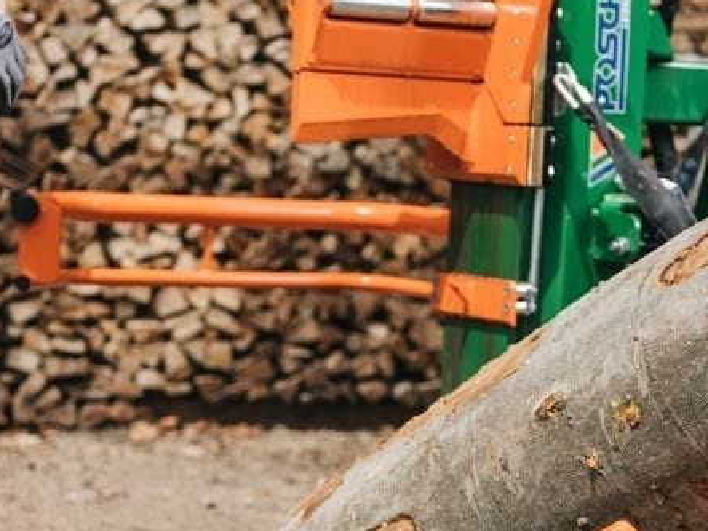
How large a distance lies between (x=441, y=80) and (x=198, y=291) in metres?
3.06

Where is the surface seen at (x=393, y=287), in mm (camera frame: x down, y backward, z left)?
(49, -4519, -90)

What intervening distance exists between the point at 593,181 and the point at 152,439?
312 centimetres

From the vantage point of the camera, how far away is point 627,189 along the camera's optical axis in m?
3.71

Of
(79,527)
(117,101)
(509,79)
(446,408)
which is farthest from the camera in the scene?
(117,101)

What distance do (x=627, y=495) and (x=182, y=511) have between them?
10.3 ft

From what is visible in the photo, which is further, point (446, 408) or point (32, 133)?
point (32, 133)

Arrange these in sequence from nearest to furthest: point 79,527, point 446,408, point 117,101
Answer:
1. point 446,408
2. point 79,527
3. point 117,101

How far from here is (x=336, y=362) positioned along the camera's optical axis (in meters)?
6.89

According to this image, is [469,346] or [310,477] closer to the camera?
[469,346]

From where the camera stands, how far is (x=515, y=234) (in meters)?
3.91

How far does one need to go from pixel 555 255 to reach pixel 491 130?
27 centimetres

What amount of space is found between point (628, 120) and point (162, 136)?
9.52 ft

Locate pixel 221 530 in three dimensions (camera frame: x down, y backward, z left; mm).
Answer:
(739, -5582, 371)

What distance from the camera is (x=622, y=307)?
2.90m

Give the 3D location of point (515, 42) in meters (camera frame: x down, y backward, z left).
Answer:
(-0.42, -3.80, -0.31)

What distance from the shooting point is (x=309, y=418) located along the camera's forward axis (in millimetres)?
6954

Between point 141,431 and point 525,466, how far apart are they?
3.85 meters

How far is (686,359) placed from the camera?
8.88 ft

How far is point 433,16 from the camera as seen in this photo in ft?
12.2

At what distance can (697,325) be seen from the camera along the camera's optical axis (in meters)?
2.70

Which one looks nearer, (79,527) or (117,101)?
(79,527)

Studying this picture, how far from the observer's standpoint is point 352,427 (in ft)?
23.0
